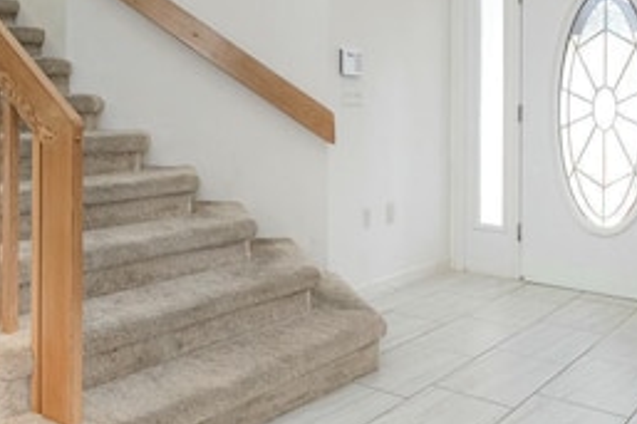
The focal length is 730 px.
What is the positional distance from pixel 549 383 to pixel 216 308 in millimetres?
1341

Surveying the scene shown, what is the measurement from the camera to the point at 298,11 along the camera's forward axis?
3.63 m

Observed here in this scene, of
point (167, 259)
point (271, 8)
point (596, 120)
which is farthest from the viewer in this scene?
point (596, 120)

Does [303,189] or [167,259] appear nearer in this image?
[167,259]

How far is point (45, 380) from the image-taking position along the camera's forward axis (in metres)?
1.95

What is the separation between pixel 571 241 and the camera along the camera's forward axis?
4.66m

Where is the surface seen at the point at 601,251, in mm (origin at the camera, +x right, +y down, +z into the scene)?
(1501, 181, 4585)

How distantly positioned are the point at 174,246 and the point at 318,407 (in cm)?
77

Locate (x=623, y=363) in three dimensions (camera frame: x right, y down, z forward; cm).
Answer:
(120, 59, 348)

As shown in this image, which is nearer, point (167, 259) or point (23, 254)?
point (23, 254)

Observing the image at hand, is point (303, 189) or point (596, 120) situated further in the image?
point (596, 120)

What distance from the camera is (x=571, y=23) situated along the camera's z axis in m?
4.50

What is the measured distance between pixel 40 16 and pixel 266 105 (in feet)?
4.36

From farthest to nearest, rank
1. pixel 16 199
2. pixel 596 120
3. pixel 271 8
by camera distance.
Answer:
pixel 596 120 → pixel 271 8 → pixel 16 199

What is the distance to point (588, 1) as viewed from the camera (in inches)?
175

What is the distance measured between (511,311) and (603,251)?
764 millimetres

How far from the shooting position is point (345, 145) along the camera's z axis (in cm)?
388

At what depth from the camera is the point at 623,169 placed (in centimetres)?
451

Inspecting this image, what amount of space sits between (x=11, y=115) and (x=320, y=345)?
4.68ft

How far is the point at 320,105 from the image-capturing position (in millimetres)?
3614

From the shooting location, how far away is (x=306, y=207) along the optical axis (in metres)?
3.75

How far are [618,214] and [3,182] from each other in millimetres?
3527

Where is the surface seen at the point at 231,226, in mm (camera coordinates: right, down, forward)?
(-382, 59, 3147)
